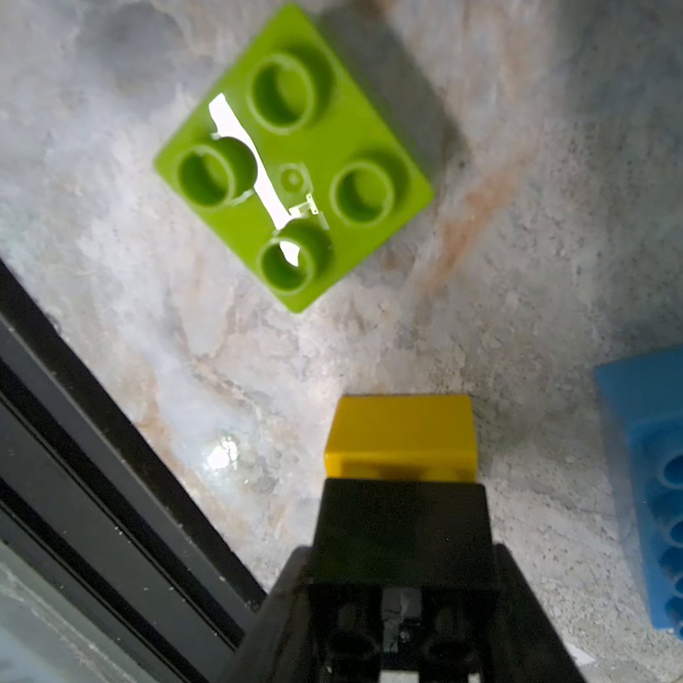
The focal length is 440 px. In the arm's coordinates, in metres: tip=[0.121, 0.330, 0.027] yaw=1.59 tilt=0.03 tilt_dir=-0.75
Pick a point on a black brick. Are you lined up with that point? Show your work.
Black brick: at (402, 527)
Going straight down, the gripper lands at: (395, 568)
Gap right in the image ~ 0.001 m
Gap up in the image ~ 0.022 m
Image right, in the arm's axes = (cos(yaw), sin(yaw)) = (cos(1.59), sin(1.59)) = (-0.019, 1.000)
Image up, in the arm's axes = (-sin(yaw), cos(yaw)) = (-1.000, -0.019)
Move = gap right * image right + gap up * image up = 0.001 * (-0.019, 1.000) + 0.022 * (-1.000, -0.019) = (-0.022, 0.001) m
Goal = tip + move = (0.121, 0.330) + (-0.022, 0.001) = (0.099, 0.331) m
Distance to move = sqrt((-0.022)**2 + 0.001**2) = 0.022 m
Lined up (within 0.02 m)? 0.022 >= 0.02, so no
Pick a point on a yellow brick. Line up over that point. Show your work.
Yellow brick: at (398, 435)
Going straight down, the gripper lands at: (395, 568)
Gap right in the image ~ 0.000 m
Gap up in the image ~ 0.024 m
Image right, in the arm's axes = (cos(yaw), sin(yaw)) = (cos(1.59), sin(1.59)) = (-0.019, 1.000)
Image up, in the arm's axes = (-sin(yaw), cos(yaw)) = (-1.000, -0.019)
Move = gap right * image right + gap up * image up = 0.000 * (-0.019, 1.000) + 0.024 * (-1.000, -0.019) = (-0.024, 0.000) m
Goal = tip + move = (0.121, 0.330) + (-0.024, 0.000) = (0.097, 0.330) m
Distance to move = sqrt((-0.024)**2 + 0.000**2) = 0.024 m
Lined up before the move (within 0.02 m)? 0.024 >= 0.02, so no
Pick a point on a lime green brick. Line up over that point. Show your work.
Lime green brick: at (294, 157)
Going straight down, the gripper lands at: (395, 568)
Gap right in the image ~ -0.015 m
Gap up in the image ~ 0.078 m
Image right, in the arm's axes = (cos(yaw), sin(yaw)) = (cos(1.59), sin(1.59)) = (-0.019, 1.000)
Image up, in the arm's axes = (-sin(yaw), cos(yaw)) = (-1.000, -0.019)
Move = gap right * image right + gap up * image up = -0.015 * (-0.019, 1.000) + 0.078 * (-1.000, -0.019) = (-0.078, -0.016) m
Goal = tip + move = (0.121, 0.330) + (-0.078, -0.016) = (0.043, 0.314) m
Distance to move = sqrt((-0.078)**2 + (-0.016)**2) = 0.080 m
Lined up before the move (within 0.02 m)? 0.080 >= 0.02, so no
